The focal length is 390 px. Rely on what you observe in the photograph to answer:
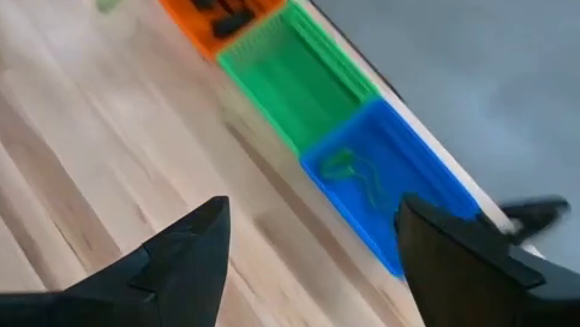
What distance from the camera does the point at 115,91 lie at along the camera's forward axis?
470 mm

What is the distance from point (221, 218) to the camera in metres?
0.09

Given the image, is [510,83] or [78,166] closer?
[78,166]

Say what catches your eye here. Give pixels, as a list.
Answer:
- green rubber band [352, 172]

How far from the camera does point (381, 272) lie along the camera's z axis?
17.25 inches

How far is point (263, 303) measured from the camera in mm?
429

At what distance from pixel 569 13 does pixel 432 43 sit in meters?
0.54

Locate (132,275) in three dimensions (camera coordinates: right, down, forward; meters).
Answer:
(-0.026, 0.018, 0.064)

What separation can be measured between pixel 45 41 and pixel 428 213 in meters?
0.55

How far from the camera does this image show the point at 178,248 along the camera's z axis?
7.4cm

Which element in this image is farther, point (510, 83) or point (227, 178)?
point (510, 83)

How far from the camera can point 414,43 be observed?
4.647 ft

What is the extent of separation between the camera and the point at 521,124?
136.6 centimetres

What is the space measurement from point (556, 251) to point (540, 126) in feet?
1.38

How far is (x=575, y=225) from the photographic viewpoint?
1.30m

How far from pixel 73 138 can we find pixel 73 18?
0.16 m

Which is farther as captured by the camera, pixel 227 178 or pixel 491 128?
pixel 491 128

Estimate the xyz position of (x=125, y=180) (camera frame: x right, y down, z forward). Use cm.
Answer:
(-19.1, 2.0, 45.0)
